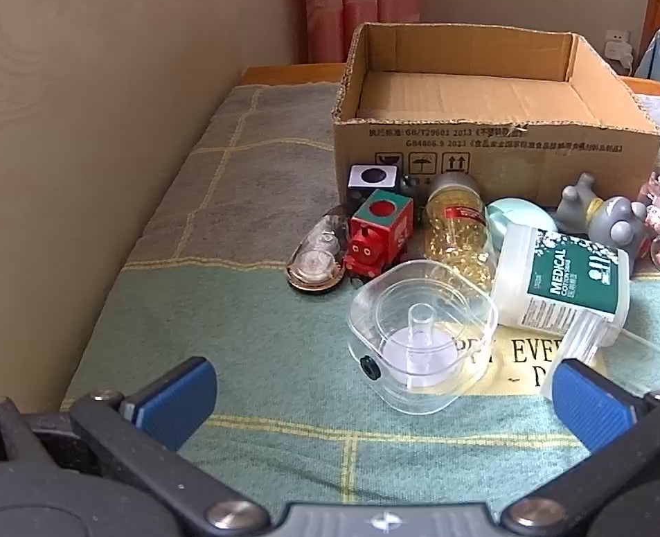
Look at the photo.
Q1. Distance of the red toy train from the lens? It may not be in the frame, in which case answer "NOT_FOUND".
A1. 31.9 centimeters

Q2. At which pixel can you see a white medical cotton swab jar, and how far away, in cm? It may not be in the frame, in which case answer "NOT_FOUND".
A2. [562, 284], 27.5 centimeters

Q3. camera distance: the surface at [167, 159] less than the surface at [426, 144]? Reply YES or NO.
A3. NO

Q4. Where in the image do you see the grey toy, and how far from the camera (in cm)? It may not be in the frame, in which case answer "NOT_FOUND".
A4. [607, 215], 32.2 centimeters

